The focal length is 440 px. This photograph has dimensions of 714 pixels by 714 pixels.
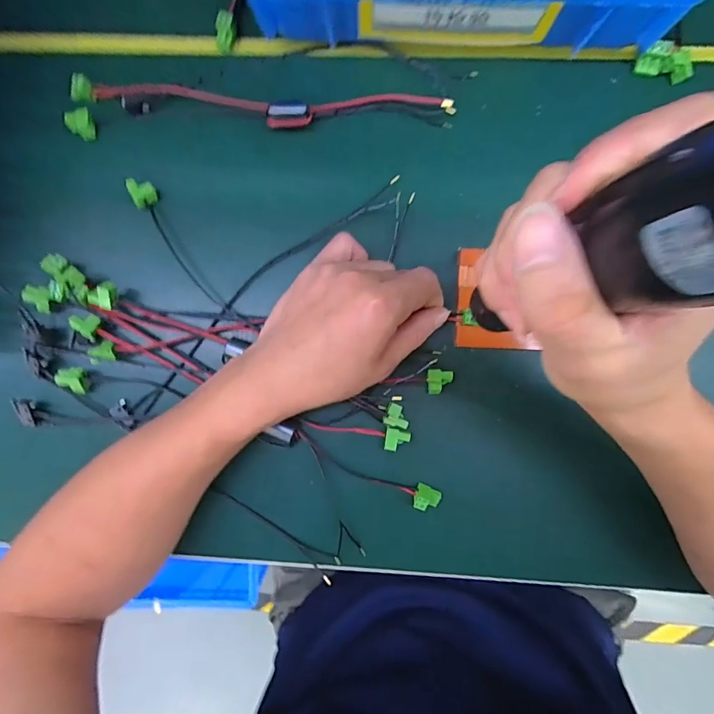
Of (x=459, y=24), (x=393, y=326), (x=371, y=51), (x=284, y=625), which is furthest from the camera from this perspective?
(x=284, y=625)

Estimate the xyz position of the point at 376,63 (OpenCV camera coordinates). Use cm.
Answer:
(1.5, -22.2, 33.4)

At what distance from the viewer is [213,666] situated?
2.890ft

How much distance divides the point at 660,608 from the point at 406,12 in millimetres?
604

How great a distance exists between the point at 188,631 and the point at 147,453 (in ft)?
2.660

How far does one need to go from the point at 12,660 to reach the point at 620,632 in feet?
1.821

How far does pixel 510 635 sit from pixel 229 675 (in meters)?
0.780

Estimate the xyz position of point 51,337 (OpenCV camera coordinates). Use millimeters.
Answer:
(-240, -16, 346)

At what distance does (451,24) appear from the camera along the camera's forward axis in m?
0.302

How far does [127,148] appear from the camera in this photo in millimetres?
344

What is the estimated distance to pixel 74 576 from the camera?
27.1 cm

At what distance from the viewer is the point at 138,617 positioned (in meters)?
0.860

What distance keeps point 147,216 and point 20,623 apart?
0.927ft

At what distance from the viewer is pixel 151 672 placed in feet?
2.779

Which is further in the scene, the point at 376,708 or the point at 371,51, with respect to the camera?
the point at 371,51

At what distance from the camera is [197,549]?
1.084 feet

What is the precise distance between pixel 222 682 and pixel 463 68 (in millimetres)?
1074

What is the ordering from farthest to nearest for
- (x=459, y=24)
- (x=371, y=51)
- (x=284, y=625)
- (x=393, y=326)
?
(x=284, y=625) → (x=371, y=51) → (x=459, y=24) → (x=393, y=326)

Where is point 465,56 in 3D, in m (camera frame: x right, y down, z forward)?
(0.081, -0.223, 0.328)

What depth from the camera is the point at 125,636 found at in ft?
2.794

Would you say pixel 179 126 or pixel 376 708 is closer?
pixel 376 708

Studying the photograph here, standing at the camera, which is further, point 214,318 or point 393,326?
point 214,318

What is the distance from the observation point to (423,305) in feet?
0.962
